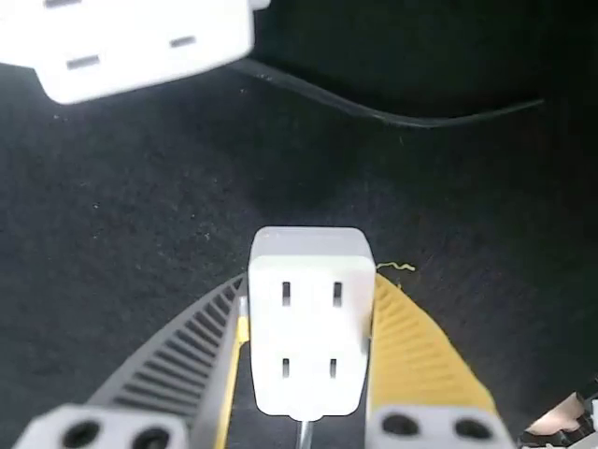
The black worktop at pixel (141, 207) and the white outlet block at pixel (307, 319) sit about 0.068 meters from each other.
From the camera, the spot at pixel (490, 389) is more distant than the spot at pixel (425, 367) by 0.122 meters.
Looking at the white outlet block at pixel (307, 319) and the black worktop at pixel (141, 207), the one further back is the black worktop.
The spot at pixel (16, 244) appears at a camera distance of 0.146 meters.
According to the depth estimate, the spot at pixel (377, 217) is 0.154 meters from the camera.
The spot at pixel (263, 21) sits 0.118 meters from the camera.
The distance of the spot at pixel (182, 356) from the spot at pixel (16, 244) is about 0.090 meters.
